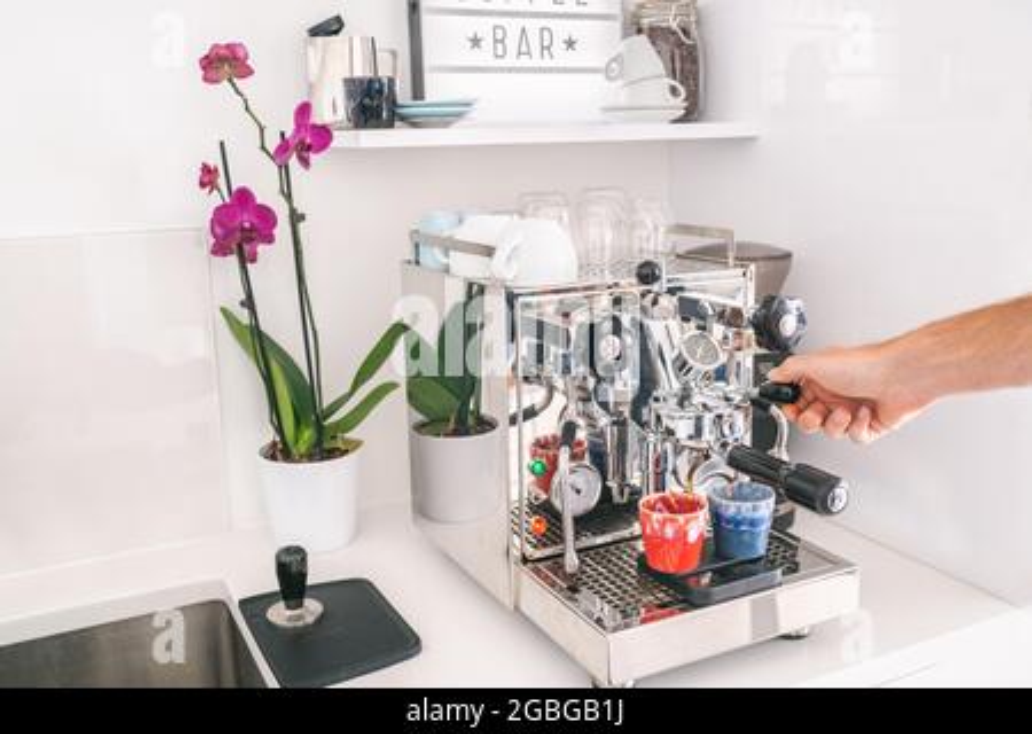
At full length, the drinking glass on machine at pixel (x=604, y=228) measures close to 0.09 m.
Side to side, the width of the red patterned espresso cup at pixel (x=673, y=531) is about 0.05 m.
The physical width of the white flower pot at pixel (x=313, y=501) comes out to 0.13 m.
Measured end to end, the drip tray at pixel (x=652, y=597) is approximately 0.28 m.
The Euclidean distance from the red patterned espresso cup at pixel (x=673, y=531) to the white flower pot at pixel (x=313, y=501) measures 0.44 m.
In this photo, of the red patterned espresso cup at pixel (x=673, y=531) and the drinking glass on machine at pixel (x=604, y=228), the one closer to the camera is the red patterned espresso cup.
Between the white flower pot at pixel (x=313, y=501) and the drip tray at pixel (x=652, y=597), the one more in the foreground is the drip tray.
